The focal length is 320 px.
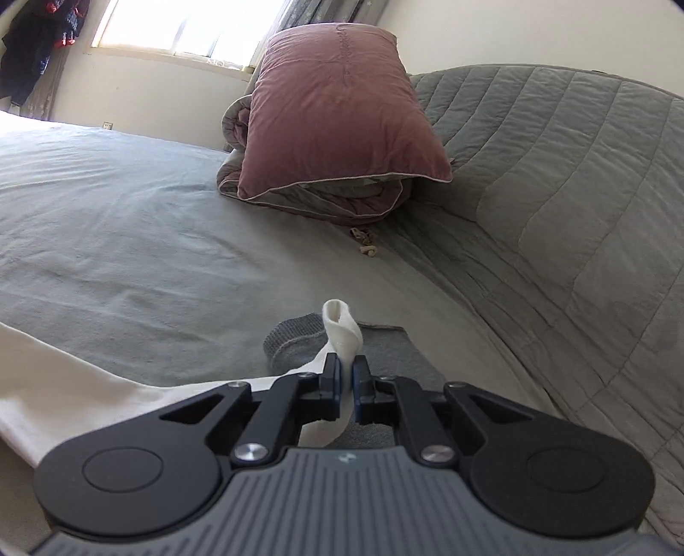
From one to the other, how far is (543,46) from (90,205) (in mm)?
1206

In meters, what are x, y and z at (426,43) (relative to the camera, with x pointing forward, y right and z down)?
(1.208, 0.400, -1.190)

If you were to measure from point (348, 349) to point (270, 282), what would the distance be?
291 millimetres

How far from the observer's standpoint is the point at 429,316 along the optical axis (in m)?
0.476

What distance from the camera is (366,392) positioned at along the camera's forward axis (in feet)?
0.329

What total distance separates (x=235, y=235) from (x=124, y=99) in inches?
84.00

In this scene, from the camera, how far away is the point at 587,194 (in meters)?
0.415

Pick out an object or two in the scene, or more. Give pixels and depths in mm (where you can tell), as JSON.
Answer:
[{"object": "grey folded garment", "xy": [384, 355], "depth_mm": 281}, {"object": "padded grey headboard", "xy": [555, 192], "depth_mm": 467}, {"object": "window", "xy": [184, 25]}, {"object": "dusky pink pillow", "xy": [334, 107], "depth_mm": 510}]

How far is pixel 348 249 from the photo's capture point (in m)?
0.637

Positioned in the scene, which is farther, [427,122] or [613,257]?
[427,122]

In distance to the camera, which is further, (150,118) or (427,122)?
(150,118)

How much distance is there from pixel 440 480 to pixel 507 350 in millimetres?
468

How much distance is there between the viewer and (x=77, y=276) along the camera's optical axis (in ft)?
0.841

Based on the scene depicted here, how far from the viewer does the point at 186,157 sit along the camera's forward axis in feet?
2.958

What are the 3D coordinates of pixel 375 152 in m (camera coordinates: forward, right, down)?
(0.516, 0.052, -0.227)

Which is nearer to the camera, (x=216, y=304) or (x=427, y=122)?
(x=216, y=304)

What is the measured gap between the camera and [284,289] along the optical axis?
0.403 metres

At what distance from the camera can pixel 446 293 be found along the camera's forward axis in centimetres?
57.0
